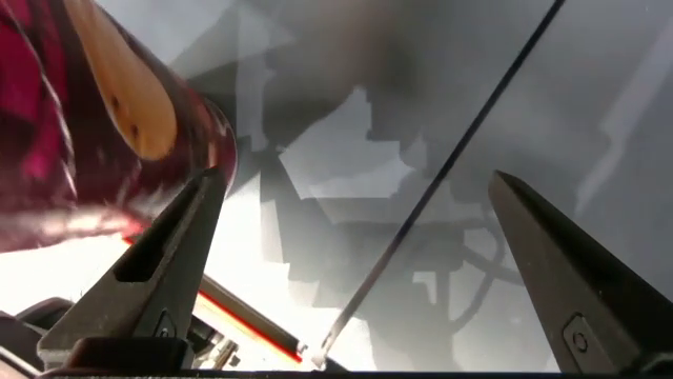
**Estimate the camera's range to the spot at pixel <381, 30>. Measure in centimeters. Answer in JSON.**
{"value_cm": 19}

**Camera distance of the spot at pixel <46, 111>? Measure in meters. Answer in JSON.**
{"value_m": 0.06}

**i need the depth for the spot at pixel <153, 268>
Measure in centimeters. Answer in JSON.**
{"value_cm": 8}

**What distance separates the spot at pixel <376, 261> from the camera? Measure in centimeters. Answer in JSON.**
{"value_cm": 18}

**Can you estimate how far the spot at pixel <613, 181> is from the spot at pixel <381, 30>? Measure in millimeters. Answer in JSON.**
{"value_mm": 153}

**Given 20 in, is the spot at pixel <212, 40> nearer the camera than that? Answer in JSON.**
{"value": true}

